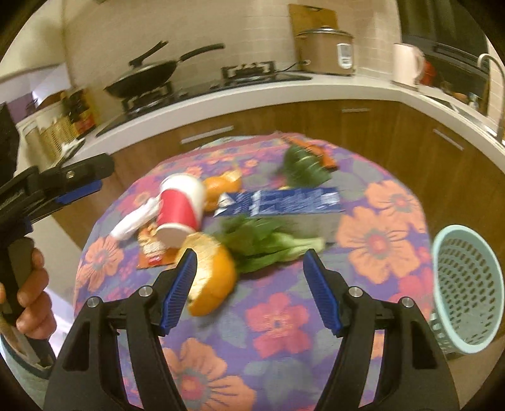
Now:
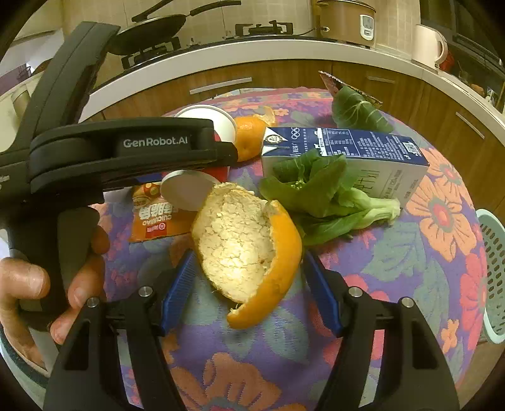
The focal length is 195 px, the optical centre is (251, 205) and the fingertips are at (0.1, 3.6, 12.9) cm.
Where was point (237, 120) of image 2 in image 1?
[206, 181]
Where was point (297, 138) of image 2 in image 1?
[241, 200]
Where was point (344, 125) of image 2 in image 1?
[290, 178]
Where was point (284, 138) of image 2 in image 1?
[233, 201]
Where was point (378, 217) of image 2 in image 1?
[302, 252]
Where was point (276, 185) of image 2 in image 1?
[223, 235]
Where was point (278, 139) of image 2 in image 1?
[228, 202]
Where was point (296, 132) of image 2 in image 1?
[241, 196]
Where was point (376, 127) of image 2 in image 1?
[310, 180]
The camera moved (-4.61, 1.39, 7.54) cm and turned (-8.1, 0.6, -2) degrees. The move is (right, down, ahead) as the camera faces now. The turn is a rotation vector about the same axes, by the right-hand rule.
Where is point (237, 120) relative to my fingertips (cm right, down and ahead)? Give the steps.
Match in image 1: (206, 181)
Lens distortion: too large to triangulate
Estimated depth ≈ 18.6 cm
Right of the camera ≈ -1.5 cm
Down from the camera ≈ -8.6 cm
From the fingertips = (right, down, depth) - fingertips = (-1.5, -8.6, 18.6) - (0.1, 3.6, 12.9) = (-1.6, -12.2, 5.7) cm
Would closing now pinch that exact spot? no
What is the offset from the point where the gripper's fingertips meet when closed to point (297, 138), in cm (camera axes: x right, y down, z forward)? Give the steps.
Match in image 1: (241, 200)
Lens distortion: small
Without the rotation = (241, 200) rotated by (8.1, -0.6, 2) degrees = (239, 172)
Disparity in x = 239 - 297 = -58 px
Pixels from centre = 239 - 251 = -12 px
Depth = (focal length · move right - pixels from centre · move ahead) / disparity = (195 · (-4.61) - (-12) · 7.54) / (-58) = (-898.95 - (-90.48)) / (-58) = -808.47 / (-58) = 13.9 cm
Right of the camera ≈ 3.4 cm
Down from the camera ≈ -5.1 cm
From the fingertips = (right, down, depth) - fingertips = (3.4, -5.1, 13.9) - (0.1, 3.6, 12.9) = (3.3, -8.7, 1.0) cm
Would closing now pinch that exact spot? no
